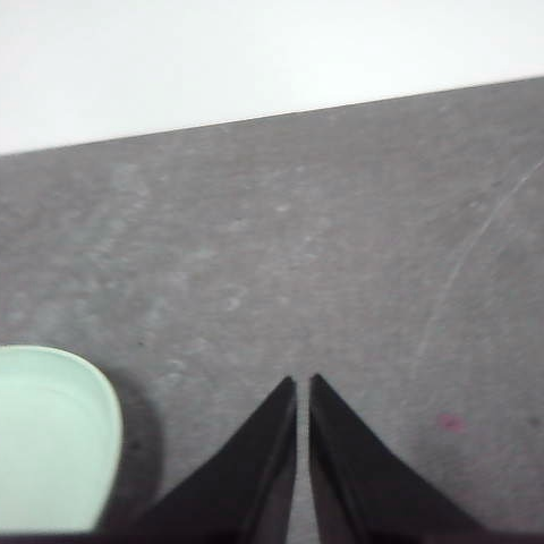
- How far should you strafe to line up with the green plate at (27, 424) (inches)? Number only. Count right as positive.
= -6.0
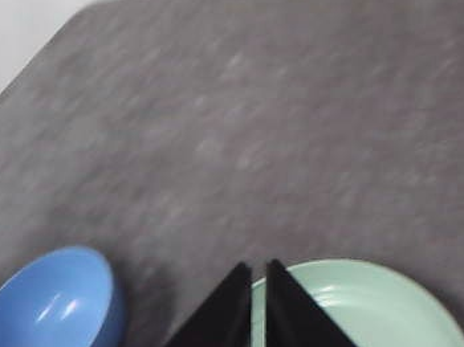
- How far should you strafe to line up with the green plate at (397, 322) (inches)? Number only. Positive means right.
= +3.6
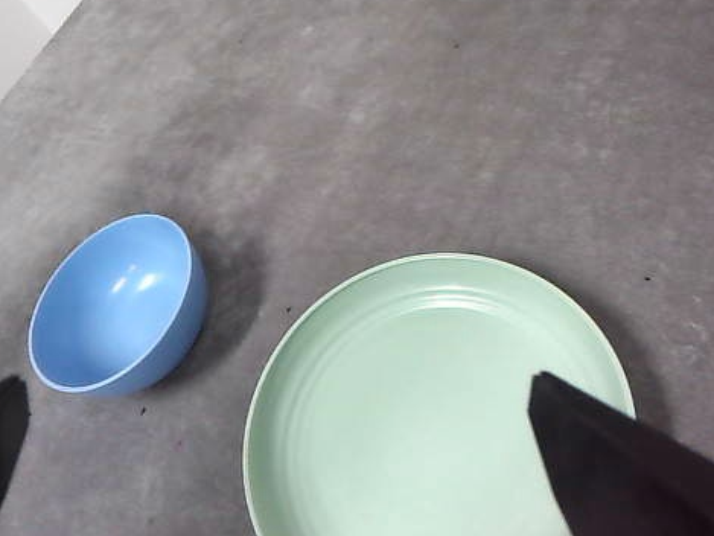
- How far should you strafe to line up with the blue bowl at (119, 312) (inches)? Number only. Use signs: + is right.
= -4.7
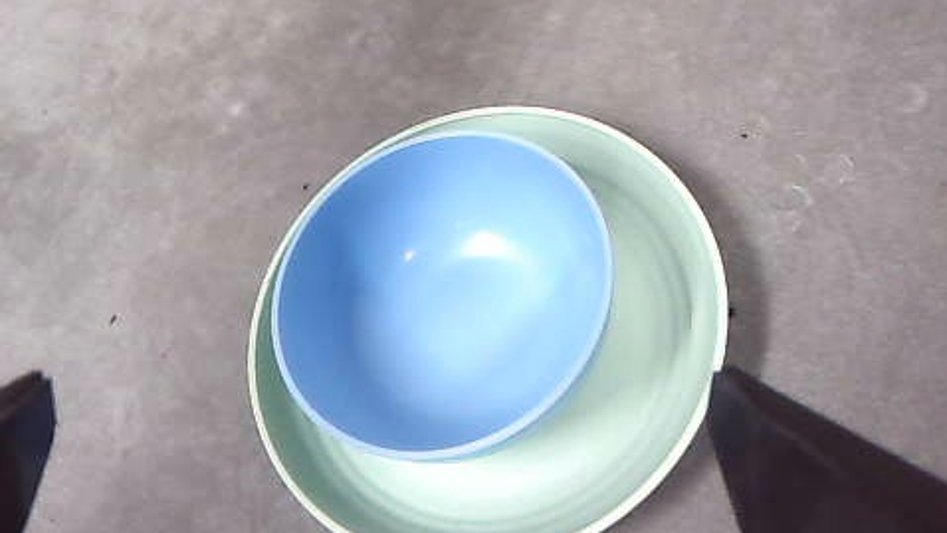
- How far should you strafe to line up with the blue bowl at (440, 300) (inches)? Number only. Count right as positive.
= +1.0
